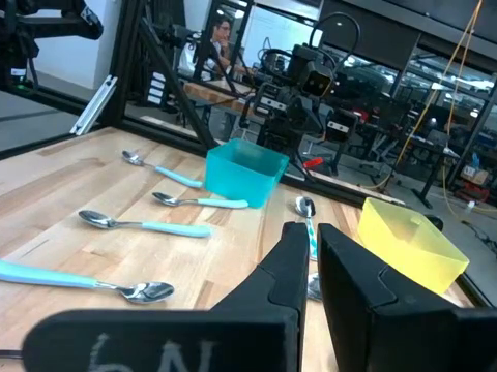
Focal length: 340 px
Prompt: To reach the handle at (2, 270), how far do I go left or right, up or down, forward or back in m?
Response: left by 0.248 metres, down by 0.110 metres and forward by 0.140 metres

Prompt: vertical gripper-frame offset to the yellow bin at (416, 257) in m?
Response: down by 0.214 metres

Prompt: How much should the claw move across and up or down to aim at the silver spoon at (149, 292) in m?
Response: left by 0.138 metres and down by 0.149 metres

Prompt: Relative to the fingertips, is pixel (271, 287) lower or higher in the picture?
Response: lower

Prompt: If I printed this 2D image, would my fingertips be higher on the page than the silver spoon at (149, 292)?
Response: yes

